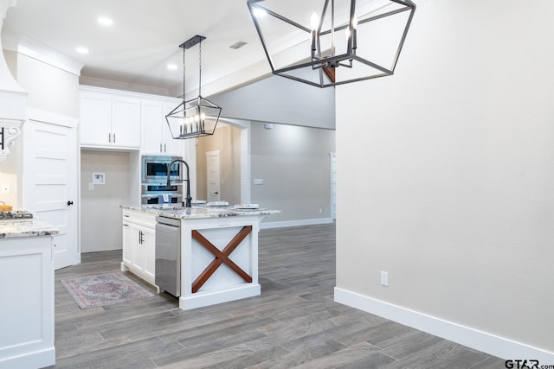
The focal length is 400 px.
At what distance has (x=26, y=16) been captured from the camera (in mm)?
4270

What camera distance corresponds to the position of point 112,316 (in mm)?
3580

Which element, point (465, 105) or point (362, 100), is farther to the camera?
point (362, 100)

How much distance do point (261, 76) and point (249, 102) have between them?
3.35m

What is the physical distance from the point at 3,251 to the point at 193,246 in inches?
67.4

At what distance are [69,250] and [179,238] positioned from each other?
2.76 metres

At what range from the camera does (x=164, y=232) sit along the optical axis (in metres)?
4.05

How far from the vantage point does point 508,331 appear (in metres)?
2.71

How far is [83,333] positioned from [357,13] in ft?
12.0

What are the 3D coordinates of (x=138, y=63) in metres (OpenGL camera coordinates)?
(-2.07, 1.81, -5.94)

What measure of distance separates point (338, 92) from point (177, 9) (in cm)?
184

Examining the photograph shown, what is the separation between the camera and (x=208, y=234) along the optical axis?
400cm

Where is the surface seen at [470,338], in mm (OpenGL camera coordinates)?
(1409, -1122, -2902)

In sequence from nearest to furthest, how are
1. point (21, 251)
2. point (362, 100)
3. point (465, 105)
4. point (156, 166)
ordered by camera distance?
point (21, 251) → point (465, 105) → point (362, 100) → point (156, 166)

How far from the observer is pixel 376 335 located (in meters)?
3.12

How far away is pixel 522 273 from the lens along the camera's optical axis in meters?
2.63

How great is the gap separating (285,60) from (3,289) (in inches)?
144

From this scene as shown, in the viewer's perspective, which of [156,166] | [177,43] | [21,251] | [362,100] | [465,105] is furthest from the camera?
[156,166]

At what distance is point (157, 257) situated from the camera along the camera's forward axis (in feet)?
13.9

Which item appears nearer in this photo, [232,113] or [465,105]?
[465,105]

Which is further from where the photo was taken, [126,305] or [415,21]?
[126,305]

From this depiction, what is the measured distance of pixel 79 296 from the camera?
4.17 m

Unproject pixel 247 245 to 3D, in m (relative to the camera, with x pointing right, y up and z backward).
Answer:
(-0.32, -0.66, -4.29)
